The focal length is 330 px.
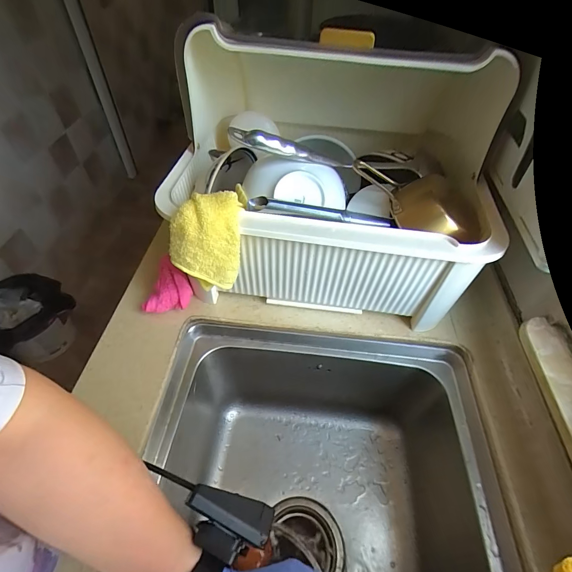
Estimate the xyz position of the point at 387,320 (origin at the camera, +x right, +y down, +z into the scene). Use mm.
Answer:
(158, 54, 509)

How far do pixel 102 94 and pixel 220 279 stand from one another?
7.498 ft

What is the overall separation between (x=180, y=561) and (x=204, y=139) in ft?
1.632

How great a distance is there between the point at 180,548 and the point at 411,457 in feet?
1.539

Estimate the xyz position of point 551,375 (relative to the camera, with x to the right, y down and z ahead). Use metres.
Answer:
(0.296, 0.100, 0.365)

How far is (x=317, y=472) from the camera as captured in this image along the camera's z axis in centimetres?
57.6

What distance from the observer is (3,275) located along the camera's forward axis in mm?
1282

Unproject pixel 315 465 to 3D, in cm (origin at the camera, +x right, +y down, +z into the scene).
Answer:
(5.3, 32.0, 58.4)

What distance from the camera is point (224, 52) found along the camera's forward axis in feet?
1.223

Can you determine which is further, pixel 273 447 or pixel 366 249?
pixel 273 447

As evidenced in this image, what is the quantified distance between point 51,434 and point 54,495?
39 millimetres

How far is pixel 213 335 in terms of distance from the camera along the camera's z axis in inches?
19.72

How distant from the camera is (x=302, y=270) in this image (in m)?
0.429

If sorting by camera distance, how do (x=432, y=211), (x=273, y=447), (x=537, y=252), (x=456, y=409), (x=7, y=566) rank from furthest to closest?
(x=273, y=447) → (x=456, y=409) → (x=432, y=211) → (x=537, y=252) → (x=7, y=566)

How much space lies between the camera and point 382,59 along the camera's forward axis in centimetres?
32.3

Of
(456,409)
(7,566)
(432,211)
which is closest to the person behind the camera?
(7,566)

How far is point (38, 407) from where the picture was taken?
227 millimetres

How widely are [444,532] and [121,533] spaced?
1.623ft

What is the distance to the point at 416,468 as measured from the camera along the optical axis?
568 mm

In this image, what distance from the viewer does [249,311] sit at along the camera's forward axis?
50.8 cm

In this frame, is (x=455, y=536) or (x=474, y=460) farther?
(x=455, y=536)

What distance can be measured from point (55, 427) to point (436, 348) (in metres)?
0.473

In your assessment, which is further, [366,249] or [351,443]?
[351,443]
